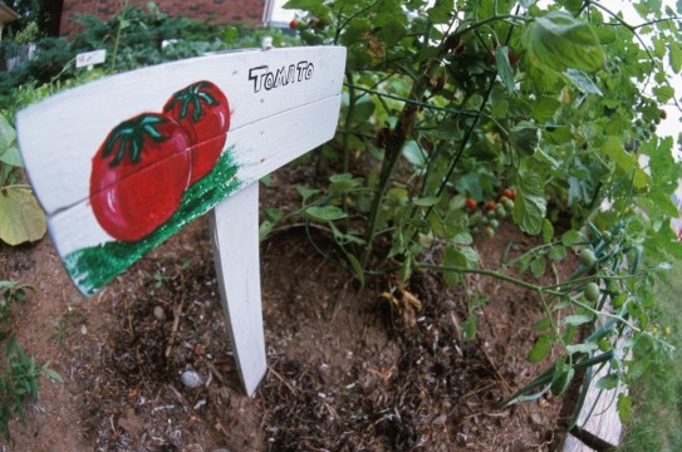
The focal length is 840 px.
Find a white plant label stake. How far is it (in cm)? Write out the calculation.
Position in the image: (180, 165)
Endpoints: (49, 222), (341, 89)
Span in pixels = √((341 - 49)² + (222 - 89)²) = 321 px
True span ≈ 36.0 cm
Depth = focal length · true span / span in pixels = 840 · 36.0 / 321 = 94.2 cm
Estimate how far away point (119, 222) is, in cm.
90.1
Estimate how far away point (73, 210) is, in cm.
83.4
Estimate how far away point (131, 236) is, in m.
0.927
